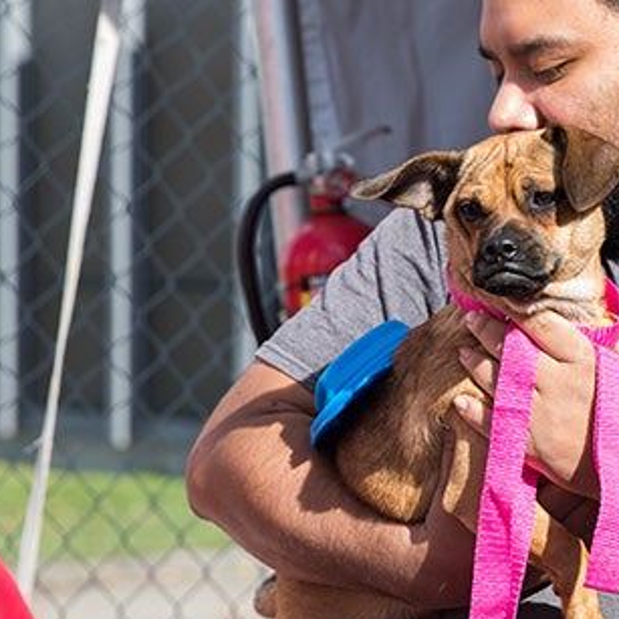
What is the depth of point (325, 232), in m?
3.316
